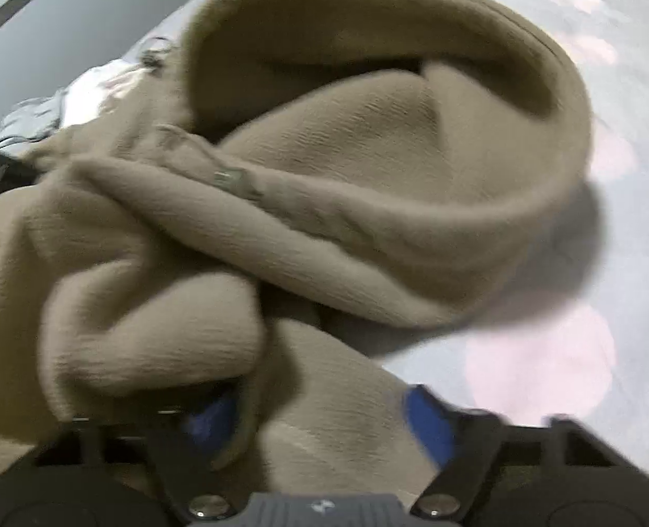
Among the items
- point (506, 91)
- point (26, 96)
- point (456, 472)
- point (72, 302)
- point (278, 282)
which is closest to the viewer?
point (456, 472)

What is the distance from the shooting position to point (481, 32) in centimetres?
16.8

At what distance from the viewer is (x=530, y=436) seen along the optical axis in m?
0.076

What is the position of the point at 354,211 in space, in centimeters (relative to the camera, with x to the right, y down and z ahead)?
(1.1, -2.0, 14.8)

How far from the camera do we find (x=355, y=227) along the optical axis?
150 mm

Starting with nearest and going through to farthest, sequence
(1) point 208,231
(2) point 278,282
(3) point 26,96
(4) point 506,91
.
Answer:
1. (1) point 208,231
2. (2) point 278,282
3. (4) point 506,91
4. (3) point 26,96

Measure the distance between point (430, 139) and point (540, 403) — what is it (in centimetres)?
14.3

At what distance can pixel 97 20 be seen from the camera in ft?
4.809

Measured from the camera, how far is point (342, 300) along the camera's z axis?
156 mm

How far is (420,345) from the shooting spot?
18.5 cm

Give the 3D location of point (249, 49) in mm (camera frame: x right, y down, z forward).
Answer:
(-50, -144, 231)

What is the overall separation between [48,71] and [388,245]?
2055 millimetres

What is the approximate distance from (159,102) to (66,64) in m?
1.899

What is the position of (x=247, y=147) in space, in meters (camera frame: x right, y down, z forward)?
(-0.040, -0.060, 0.194)

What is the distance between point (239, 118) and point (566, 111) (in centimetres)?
19.4

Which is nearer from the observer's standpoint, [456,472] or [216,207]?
[456,472]

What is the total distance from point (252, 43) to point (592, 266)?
0.244m

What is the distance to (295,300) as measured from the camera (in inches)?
5.88

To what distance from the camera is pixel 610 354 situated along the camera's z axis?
145 millimetres

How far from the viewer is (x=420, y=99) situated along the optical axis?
0.198 metres

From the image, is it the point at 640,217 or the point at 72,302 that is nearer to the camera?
the point at 72,302

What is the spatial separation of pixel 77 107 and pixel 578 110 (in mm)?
726

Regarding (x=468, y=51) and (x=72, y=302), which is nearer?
(x=72, y=302)
